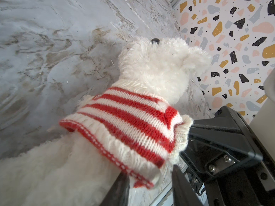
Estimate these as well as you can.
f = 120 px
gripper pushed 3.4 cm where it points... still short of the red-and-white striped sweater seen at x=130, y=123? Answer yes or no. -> no
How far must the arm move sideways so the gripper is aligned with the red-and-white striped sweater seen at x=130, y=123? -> left by 1.6 cm
